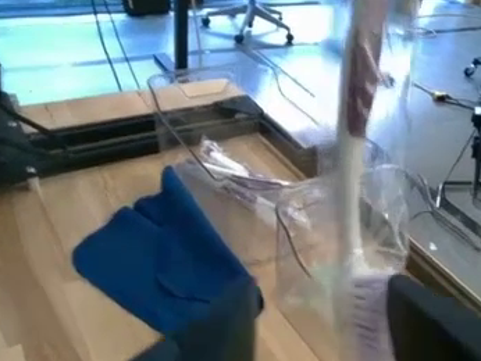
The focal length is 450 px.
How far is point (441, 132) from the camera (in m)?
2.68
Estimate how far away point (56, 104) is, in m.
0.63
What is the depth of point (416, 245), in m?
0.49
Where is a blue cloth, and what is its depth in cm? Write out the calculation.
Location: (157, 260)
Edges: (115, 300), (208, 222)
Apparent size = sqrt((208 - 115)^2 + (300 - 222)^2) = 121 px
Real size ≈ 11.9 cm
Depth = focal length * real size / apparent size = 450 * 11.9 / 121 = 44.3 cm
